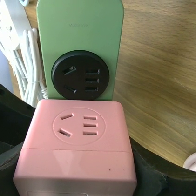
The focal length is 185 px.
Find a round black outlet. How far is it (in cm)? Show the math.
Pixel: (81, 75)
Edges: (51, 75), (109, 75)
Size in the image = 109 - 51 = 58 px
Physical size ≈ 3.6 cm
Distance = focal length · physical size / size in the image = 185 · 3.6 / 58 = 11.5 cm
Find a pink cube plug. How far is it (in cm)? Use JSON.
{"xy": [81, 144], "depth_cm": 9.8}
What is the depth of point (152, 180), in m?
0.074
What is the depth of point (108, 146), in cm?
9.7
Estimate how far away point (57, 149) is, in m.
0.095
